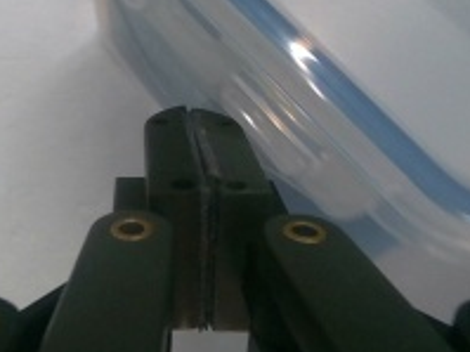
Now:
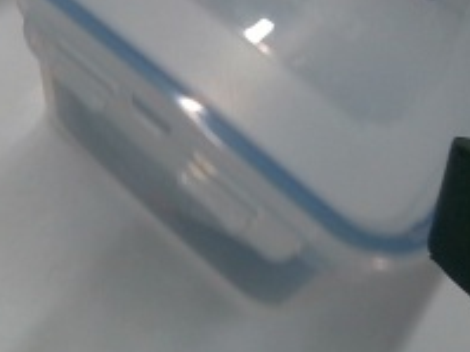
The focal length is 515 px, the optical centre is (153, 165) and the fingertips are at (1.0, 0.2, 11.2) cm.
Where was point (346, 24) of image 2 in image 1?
out of view
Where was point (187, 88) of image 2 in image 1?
out of view
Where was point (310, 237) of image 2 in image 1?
[390, 192]
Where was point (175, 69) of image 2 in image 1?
out of view
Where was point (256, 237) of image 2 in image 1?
[316, 184]
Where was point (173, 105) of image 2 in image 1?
[230, 4]
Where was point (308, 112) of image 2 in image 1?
[423, 34]
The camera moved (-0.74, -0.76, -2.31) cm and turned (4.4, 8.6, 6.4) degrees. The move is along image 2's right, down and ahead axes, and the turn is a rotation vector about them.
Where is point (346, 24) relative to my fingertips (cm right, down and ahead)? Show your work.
Same point in image 1: out of view, so can't triangulate
Estimated depth ~ 12.3 cm
Right of the camera = (x - centre x) * depth / focal length = (346 - 153) * 12.3 / 515 = 4.6 cm
Down from the camera = (y - centre y) * depth / focal length = (24 - 165) * 12.3 / 515 = -3.4 cm
From the fingertips = (right, down, depth) - fingertips = (4.6, -3.4, 12.3) - (1.0, 0.2, 11.2) = (3.6, -3.6, 1.1) cm
Would closing now pinch that exact spot? no
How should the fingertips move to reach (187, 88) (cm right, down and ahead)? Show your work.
Same point in image 1: out of view, so can't triangulate
Estimated depth ~ 11.2 cm
Right of the camera = (x - centre x) * depth / focal length = (187 - 153) * 11.2 / 515 = 0.7 cm
Down from the camera = (y - centre y) * depth / focal length = (88 - 165) * 11.2 / 515 = -1.7 cm
From the fingertips = (right, down, depth) - fingertips = (0.7, -1.7, 11.2) - (1.0, 0.2, 11.2) = (-0.3, -1.9, 0.0) cm
Would closing now pinch that exact spot? maybe
